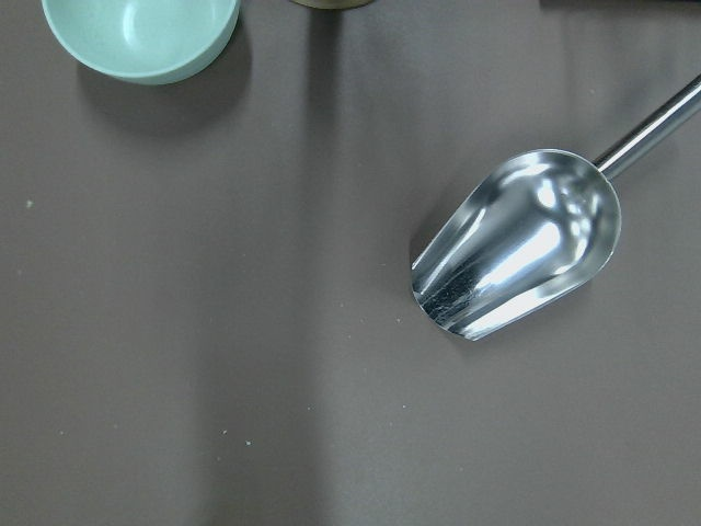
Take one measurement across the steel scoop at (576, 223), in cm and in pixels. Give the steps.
Real size ~ 9.0 cm
Edges: (539, 150), (600, 270)
Apparent size = sqrt((600 - 539)**2 + (270 - 150)**2) = 135 px
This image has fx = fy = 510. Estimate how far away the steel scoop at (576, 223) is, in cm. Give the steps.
Depth = focal length * real size / apparent size = 510 * 9.0 / 135 = 34.0 cm
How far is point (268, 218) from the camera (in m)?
0.38
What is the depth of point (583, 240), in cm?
34.7
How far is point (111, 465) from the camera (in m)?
0.37
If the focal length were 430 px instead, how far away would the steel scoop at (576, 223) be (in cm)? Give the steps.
Depth = focal length * real size / apparent size = 430 * 9.0 / 135 = 28.7 cm
